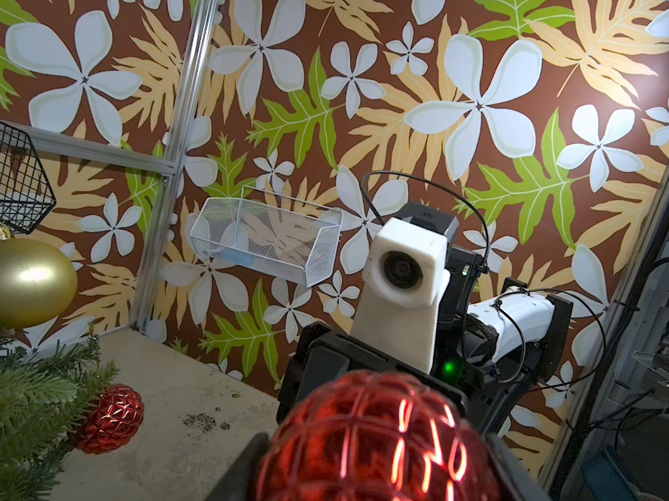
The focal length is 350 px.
Between the ball at 375,478 and the spot at 160,392, the one that comes first in depth is the ball at 375,478.
The camera is separated from the spot at 336,161 by 30.8 inches.
Of the spot at 92,8 and the spot at 131,414, the lower depth value goes to the spot at 131,414.
The spot at 204,478 sits 22.1 inches from the camera.
The depth of the spot at 519,91 is 25.4 inches.
The depth at the spot at 376,464 is 2.4 inches.
A string stretched from the spot at 131,414 to the ball at 375,478 would measure 13.9 inches.
